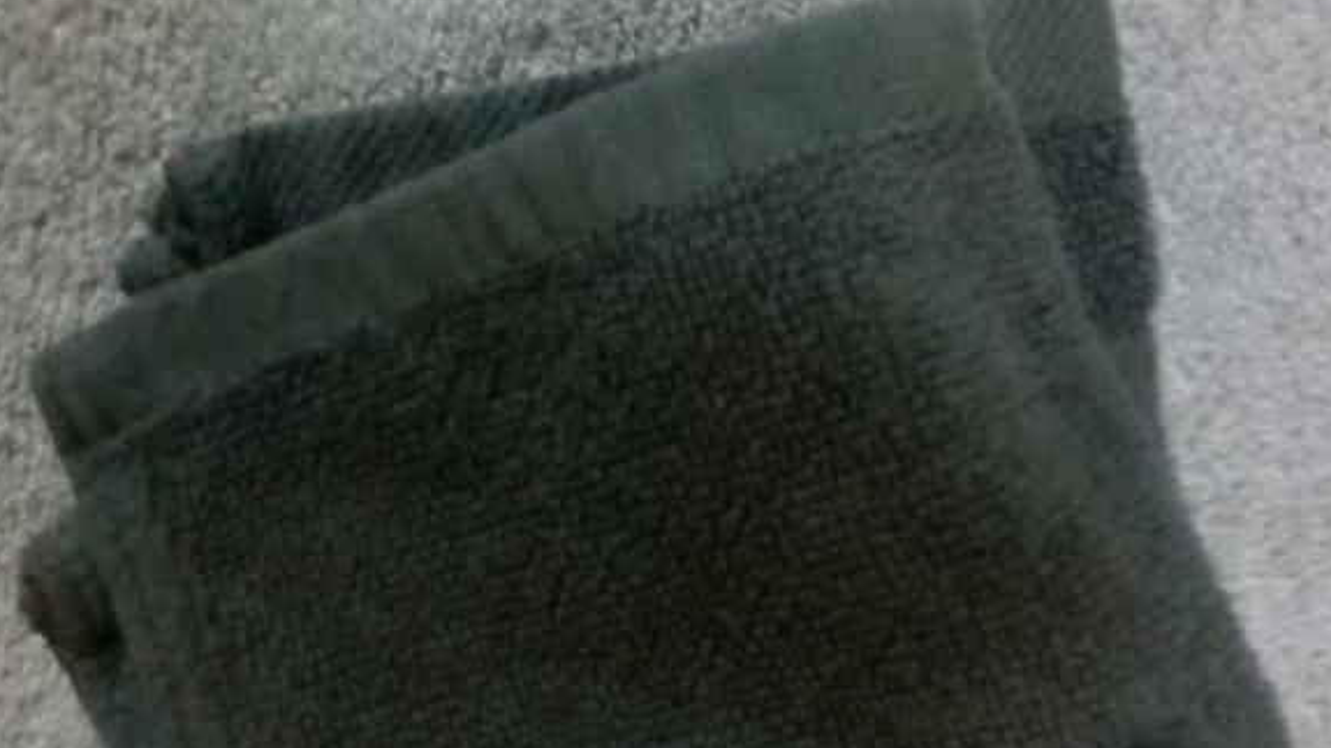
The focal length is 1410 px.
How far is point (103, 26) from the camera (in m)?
0.205
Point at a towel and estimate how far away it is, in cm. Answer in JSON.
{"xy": [646, 457], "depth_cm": 16.5}
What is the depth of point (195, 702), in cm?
18.0
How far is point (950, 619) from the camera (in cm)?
16.6
